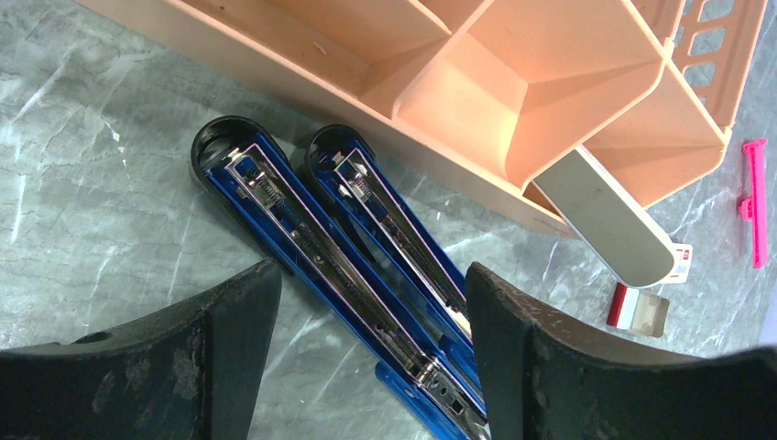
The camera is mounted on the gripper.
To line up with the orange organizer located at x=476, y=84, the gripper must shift right.
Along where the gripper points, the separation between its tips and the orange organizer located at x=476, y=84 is three inches.
